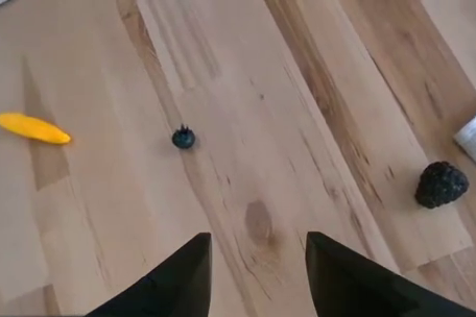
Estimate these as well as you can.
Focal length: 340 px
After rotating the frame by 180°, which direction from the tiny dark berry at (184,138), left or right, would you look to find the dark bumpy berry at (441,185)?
Left.
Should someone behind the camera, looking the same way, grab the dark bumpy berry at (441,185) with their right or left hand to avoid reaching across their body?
Right.
